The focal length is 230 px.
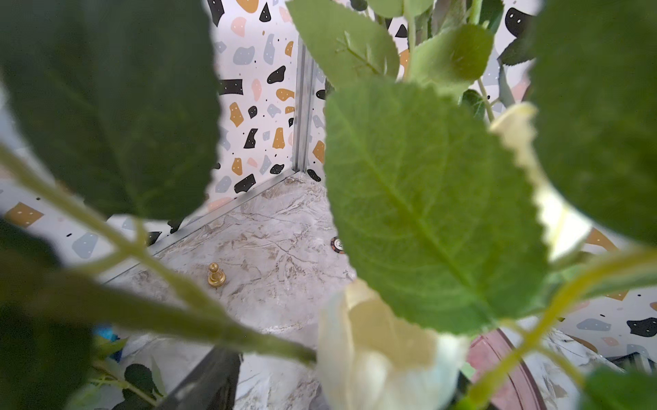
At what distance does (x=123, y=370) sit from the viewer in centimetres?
25.1

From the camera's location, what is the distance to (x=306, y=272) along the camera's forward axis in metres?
0.39

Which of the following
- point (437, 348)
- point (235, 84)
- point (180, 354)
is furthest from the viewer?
point (235, 84)

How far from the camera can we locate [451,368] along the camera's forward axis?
0.06 m

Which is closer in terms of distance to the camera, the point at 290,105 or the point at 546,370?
the point at 546,370

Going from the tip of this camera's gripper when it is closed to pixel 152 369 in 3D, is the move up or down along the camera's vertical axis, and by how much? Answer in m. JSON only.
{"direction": "down", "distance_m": 0.112}

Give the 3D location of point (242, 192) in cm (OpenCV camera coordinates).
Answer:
(-18.5, -4.3, 52.0)

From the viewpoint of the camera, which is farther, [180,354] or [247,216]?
[247,216]

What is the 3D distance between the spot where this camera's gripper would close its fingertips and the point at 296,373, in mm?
242

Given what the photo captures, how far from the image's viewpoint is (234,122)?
431 millimetres

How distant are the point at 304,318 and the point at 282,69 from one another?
0.44 meters

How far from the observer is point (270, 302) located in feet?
1.14

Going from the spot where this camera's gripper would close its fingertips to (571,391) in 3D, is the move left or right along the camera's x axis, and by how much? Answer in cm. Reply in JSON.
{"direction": "right", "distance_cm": 34.9}

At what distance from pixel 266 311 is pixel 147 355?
14.5 cm

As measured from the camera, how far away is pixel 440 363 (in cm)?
5.9

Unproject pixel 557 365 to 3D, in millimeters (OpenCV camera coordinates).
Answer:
(344, 210, 338)

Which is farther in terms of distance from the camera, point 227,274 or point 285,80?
point 285,80

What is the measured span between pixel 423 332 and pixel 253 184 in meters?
0.52

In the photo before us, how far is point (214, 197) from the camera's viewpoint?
0.46 m

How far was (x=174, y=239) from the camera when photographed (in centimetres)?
40.3

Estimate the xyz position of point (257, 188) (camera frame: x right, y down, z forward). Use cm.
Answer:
(-15.7, -5.2, 53.4)

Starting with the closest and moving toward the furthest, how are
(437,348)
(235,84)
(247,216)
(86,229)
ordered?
(437,348)
(86,229)
(235,84)
(247,216)

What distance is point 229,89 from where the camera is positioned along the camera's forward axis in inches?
15.60

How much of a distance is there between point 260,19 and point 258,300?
0.43 meters

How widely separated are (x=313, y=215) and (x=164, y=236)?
27.6 cm

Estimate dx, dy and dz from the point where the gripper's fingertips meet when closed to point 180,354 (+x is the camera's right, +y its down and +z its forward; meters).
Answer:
(-0.179, 0.114, 0.189)

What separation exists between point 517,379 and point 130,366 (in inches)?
19.76
